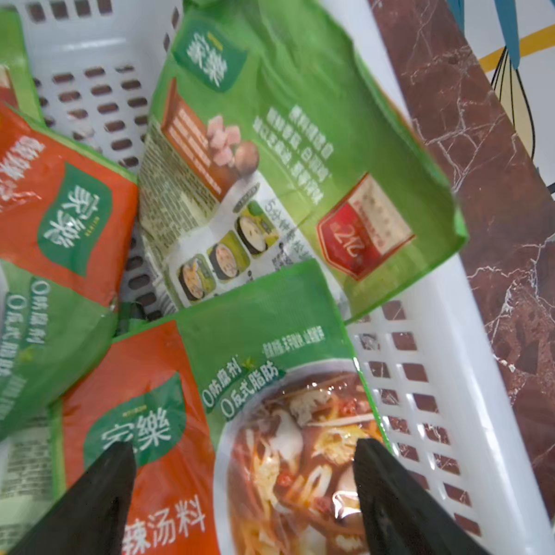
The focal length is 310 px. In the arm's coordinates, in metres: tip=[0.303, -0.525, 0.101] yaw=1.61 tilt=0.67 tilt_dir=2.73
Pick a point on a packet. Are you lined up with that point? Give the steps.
Packet: at (288, 170)
Going straight down, the gripper lands at: (219, 423)
Error right in the image ≈ 0.014 m
Error up in the image ≈ 0.084 m
Image right, in the arm's axes = (cos(yaw), sin(yaw)) = (cos(1.61), sin(1.61)) = (-0.039, 0.999)
Image up, in the arm's axes = (-sin(yaw), cos(yaw)) = (-0.999, -0.039)
Move = error right × image right + error up × image up = 0.014 × (-0.039, 0.999) + 0.084 × (-0.999, -0.039) = (-0.084, 0.011) m
Target = tip + move = (0.303, -0.525) + (-0.084, 0.011) = (0.219, -0.514) m
Length of the move = √((-0.084)² + 0.011²) = 0.085 m
Lined up (within 0.02 m)? 0.085 ≥ 0.02, so no
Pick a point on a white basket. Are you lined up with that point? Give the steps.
White basket: at (97, 45)
Going straight down, the gripper lands at: (219, 423)
Error right in the image ≈ -0.055 m
Error up in the image ≈ 0.171 m
Image right, in the arm's axes = (cos(yaw), sin(yaw)) = (cos(1.61), sin(1.61)) = (-0.039, 0.999)
Image up, in the arm's axes = (-sin(yaw), cos(yaw)) = (-0.999, -0.039)
Move = error right × image right + error up × image up = -0.055 × (-0.039, 0.999) + 0.171 × (-0.999, -0.039) = (-0.169, -0.062) m
Target = tip + move = (0.303, -0.525) + (-0.169, -0.062) = (0.134, -0.587) m
Length of the move = √((-0.169)² + (-0.062)²) = 0.180 m
Lined up (within 0.02 m)? 0.180 ≥ 0.02, so no
